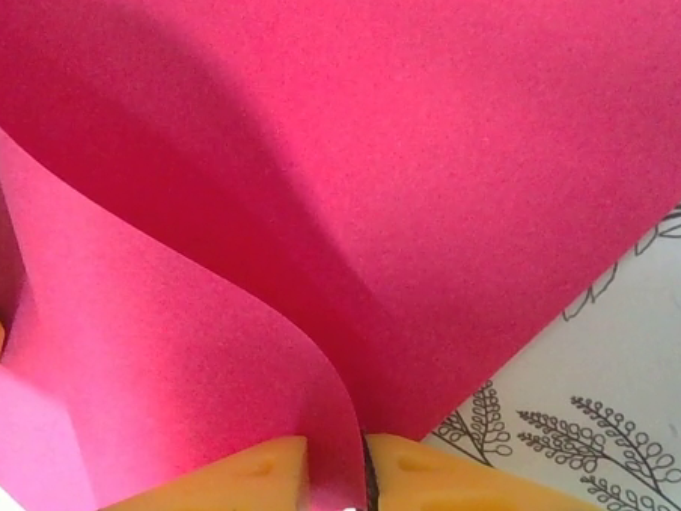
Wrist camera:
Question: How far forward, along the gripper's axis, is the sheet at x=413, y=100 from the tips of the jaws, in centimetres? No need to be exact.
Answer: 1

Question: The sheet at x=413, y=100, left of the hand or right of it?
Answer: right

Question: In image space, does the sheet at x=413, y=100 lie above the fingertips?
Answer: yes

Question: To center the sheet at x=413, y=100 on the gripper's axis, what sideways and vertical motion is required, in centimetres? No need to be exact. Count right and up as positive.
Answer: 1, 5

